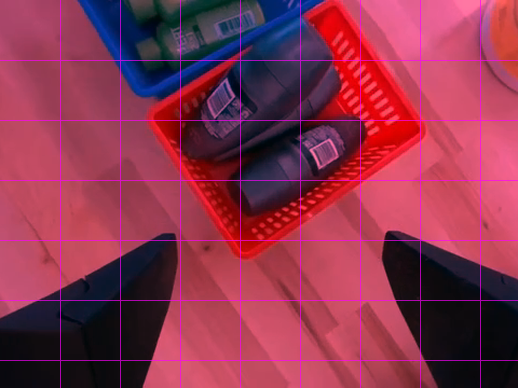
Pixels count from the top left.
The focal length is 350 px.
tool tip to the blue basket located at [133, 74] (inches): 6.8
